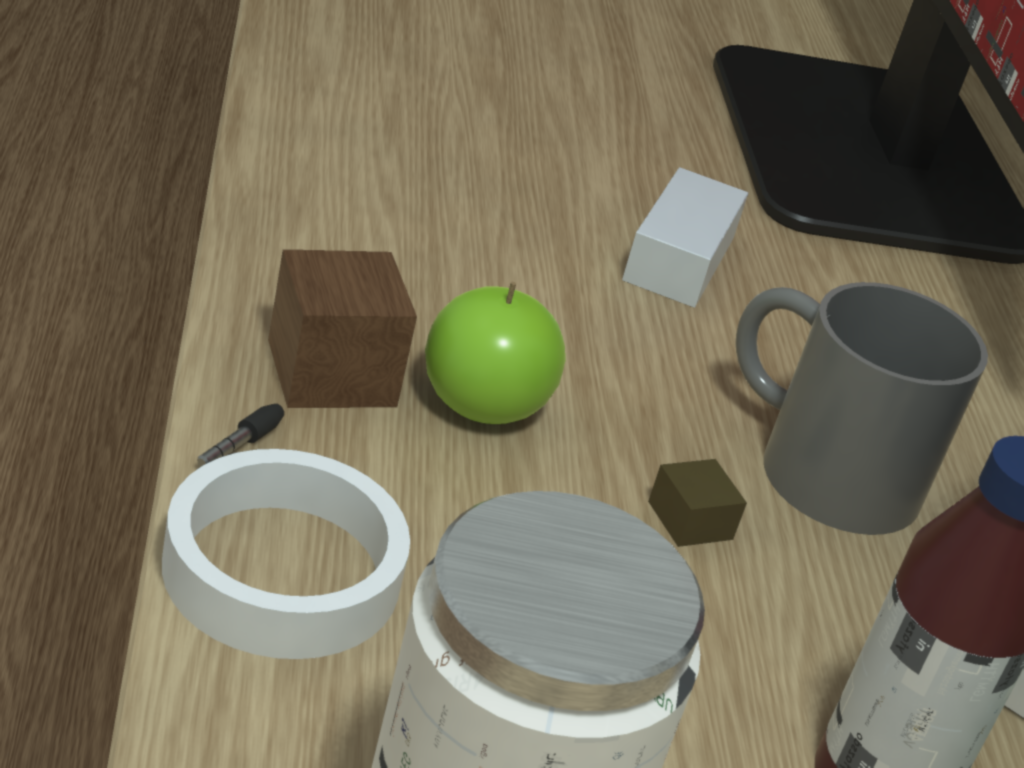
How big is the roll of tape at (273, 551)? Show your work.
Actual size ≈ 9.0 cm
Edge pixels: (165, 532), (403, 575)
Size in pixels = √((403 - 165)² + (575 - 532)²) = 242 px
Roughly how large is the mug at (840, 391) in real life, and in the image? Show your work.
Actual size ≈ 10.8 cm
Edge pixels: (790, 503), (888, 285)
Size in pixels = √((888 - 790)² + (503 - 285)²) = 239 px
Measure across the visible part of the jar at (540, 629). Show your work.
Actual size ≈ 8.8 cm
Edge pixels: (405, 629), (701, 629)
Size in pixels = 701 - 405 = 296 px
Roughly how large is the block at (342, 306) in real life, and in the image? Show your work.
Actual size ≈ 6.9 cm
Edge pixels: (340, 407), (344, 251)
Size in pixels = √((344 - 340)² + (407 - 251)²) = 156 px
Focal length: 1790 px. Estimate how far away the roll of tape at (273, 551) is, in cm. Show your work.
Depth = focal length · actual size / size in pixels = 1790 · 9.0 / 242 = 66.6 cm
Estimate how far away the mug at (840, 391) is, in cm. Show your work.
Depth = focal length · actual size / size in pixels = 1790 · 10.8 / 239 = 80.9 cm
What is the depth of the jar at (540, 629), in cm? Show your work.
Depth = focal length · actual size / size in pixels = 1790 · 8.8 / 296 = 53.2 cm
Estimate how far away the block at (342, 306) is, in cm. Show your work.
Depth = focal length · actual size / size in pixels = 1790 · 6.9 / 156 = 79.2 cm
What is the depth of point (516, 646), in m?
0.50
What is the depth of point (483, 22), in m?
1.14
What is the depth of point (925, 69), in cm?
104.0
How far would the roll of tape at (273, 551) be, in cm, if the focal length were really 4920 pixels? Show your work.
Depth = focal length · actual size / size in pixels = 4920 · 9.0 / 242 = 183.0 cm
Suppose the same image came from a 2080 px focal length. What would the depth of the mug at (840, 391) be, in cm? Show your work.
Depth = focal length · actual size / size in pixels = 2080 · 10.8 / 239 = 94.0 cm
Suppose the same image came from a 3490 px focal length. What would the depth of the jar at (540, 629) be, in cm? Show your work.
Depth = focal length · actual size / size in pixels = 3490 · 8.8 / 296 = 103.8 cm
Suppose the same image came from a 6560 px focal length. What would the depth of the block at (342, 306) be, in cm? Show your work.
Depth = focal length · actual size / size in pixels = 6560 · 6.9 / 156 = 290.2 cm
